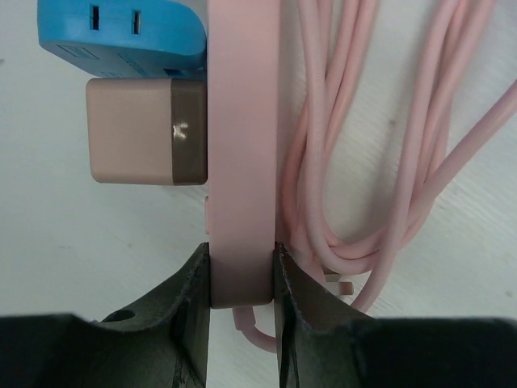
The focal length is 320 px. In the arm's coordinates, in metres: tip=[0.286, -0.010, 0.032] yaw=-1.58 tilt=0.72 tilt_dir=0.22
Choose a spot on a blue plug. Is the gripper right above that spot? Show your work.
Blue plug: pixel (110, 38)
Spot straight below the gripper: (246, 248)
Offset right in the image ≈ -0.037 m
Offset up in the image ≈ 0.082 m
Image right, in the arm's axes = (cos(yaw), sin(yaw)) = (cos(-1.58), sin(-1.58)) = (-0.009, -1.000)
Image up, in the arm's axes = (-sin(yaw), cos(yaw)) = (1.000, -0.009)
Move = offset right · image right + offset up · image up = -0.037 · (-0.009, -1.000) + 0.082 · (1.000, -0.009) = (0.082, 0.036) m
New position = tip + move = (0.286, -0.010) + (0.082, 0.036) = (0.368, 0.026) m
Distance to move = √(0.082² + 0.036²) = 0.090 m
Lined up (within 0.02 m)? 0.090 ≥ 0.02, so no
